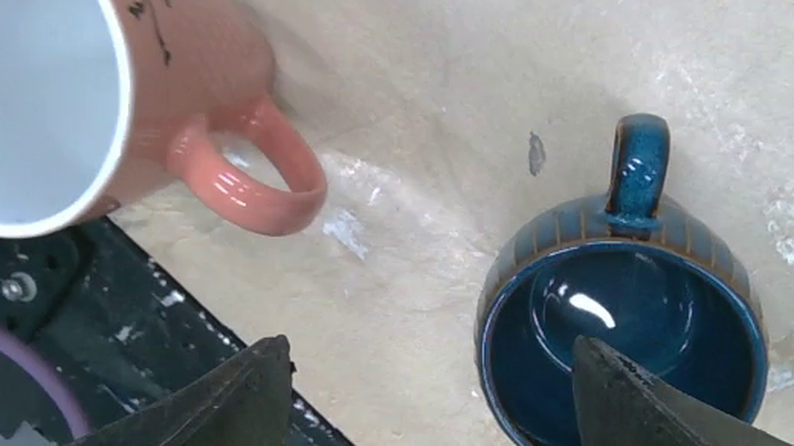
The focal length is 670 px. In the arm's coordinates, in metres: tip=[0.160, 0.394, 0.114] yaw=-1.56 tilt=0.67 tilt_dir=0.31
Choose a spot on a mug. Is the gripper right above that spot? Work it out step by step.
Mug: pixel (57, 67)
Where the gripper would land: (464, 337)
Gap right in the picture ≈ -0.136 m
Gap up in the picture ≈ 0.080 m
Picture right, in the arm's axes = (cos(yaw), sin(yaw)) = (cos(-1.56), sin(-1.56)) = (0.011, -1.000)
Picture up, in the arm's axes = (-sin(yaw), cos(yaw)) = (1.000, 0.011)
Move = gap right × picture right + gap up × picture up = -0.136 × (0.011, -1.000) + 0.080 × (1.000, 0.011) = (0.079, 0.137) m
Target = tip + move = (0.160, 0.394) + (0.079, 0.137) = (0.239, 0.531) m
Distance to move = √(0.079² + 0.137²) = 0.158 m
Lined up (within 0.02 m)? 0.158 ≥ 0.02, so no
